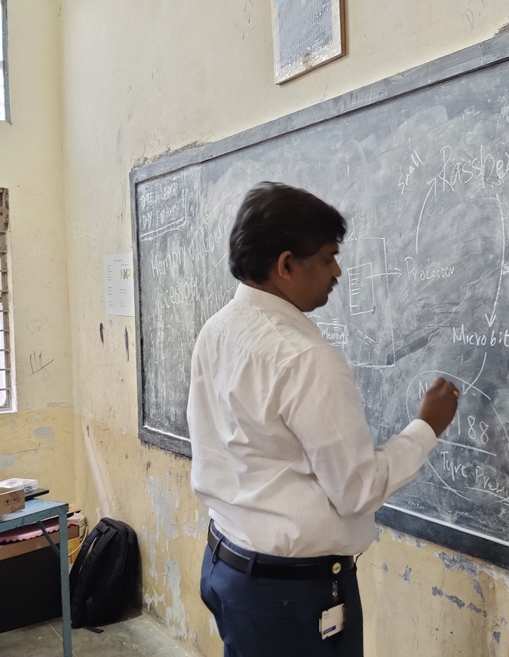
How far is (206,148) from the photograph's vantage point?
2455 mm

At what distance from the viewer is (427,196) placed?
5.21 feet

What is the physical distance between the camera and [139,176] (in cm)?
296

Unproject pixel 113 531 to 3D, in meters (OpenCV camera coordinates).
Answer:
(-0.68, 0.98, 3.13)

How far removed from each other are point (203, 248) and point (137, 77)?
1033mm

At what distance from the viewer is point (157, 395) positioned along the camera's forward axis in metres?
2.89

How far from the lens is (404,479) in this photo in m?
1.21

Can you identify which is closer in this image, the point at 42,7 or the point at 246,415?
the point at 246,415

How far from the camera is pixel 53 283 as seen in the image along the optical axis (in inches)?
151

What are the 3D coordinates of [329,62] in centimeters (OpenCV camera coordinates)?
(22, -78, 188)

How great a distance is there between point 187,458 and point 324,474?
1.56 m

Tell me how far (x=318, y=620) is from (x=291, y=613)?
2.3 inches

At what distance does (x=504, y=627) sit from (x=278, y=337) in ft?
2.87

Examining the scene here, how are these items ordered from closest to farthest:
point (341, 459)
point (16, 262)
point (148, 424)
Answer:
point (341, 459), point (148, 424), point (16, 262)

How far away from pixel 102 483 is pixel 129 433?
0.49 metres

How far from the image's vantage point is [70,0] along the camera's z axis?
3.66m

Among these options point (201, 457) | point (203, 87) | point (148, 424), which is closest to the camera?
point (201, 457)

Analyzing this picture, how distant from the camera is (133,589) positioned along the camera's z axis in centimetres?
318

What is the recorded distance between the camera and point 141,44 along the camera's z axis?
293 cm

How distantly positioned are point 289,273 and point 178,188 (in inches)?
59.4

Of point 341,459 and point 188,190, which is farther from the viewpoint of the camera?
point 188,190

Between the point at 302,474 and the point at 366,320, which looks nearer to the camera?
the point at 302,474

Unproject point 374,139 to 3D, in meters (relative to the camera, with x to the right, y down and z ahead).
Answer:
(0.32, -0.51, 1.72)
